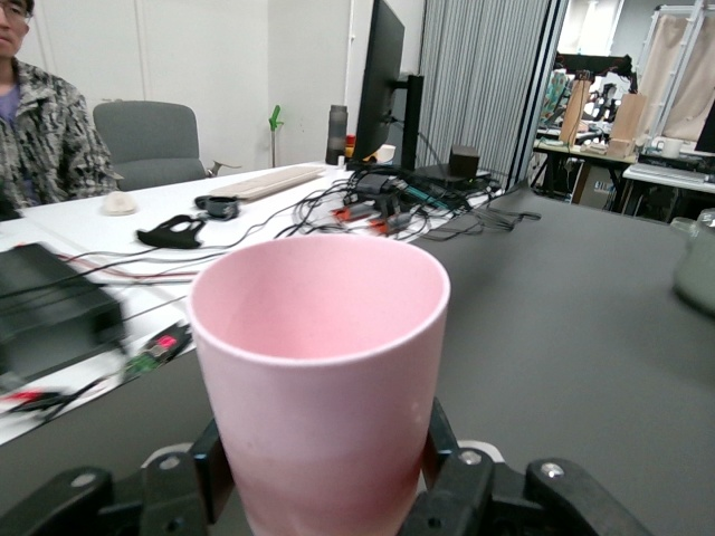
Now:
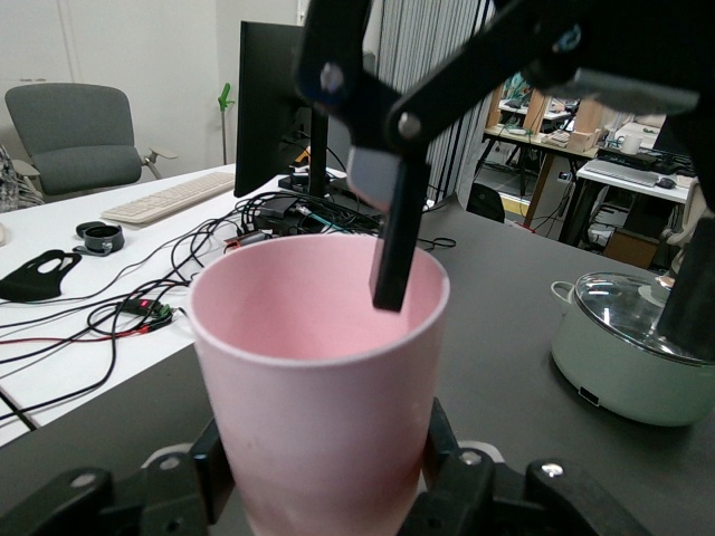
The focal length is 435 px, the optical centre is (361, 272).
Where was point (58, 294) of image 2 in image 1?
[199, 244]
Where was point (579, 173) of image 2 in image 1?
[625, 175]
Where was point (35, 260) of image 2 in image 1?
[167, 223]
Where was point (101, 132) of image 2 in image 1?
[170, 145]
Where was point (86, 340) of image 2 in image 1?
hidden
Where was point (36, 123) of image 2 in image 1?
[116, 135]
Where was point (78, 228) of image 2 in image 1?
[197, 200]
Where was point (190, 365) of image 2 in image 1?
hidden
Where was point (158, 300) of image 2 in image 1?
hidden
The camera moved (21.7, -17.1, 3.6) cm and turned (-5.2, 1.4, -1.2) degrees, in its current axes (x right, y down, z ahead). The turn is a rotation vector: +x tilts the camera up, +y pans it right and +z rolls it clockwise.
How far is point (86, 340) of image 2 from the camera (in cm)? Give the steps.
Same point in image 1: hidden, so can't triangulate
Depth by eye ≈ 67.0 cm
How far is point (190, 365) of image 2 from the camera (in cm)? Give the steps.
Same point in image 1: hidden, so can't triangulate
Depth by eye ≈ 64.2 cm
